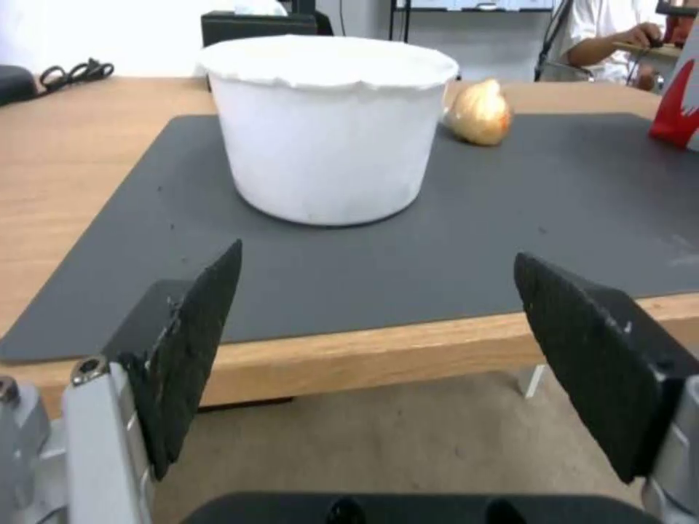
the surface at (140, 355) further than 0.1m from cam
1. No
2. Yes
1.
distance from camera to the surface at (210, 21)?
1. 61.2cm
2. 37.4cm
1.
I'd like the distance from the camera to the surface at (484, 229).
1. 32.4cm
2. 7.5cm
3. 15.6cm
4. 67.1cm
1.
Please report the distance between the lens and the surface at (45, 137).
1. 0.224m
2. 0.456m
2.
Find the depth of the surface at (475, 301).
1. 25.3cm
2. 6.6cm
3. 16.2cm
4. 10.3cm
1.
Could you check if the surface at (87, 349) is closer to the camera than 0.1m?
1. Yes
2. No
2.
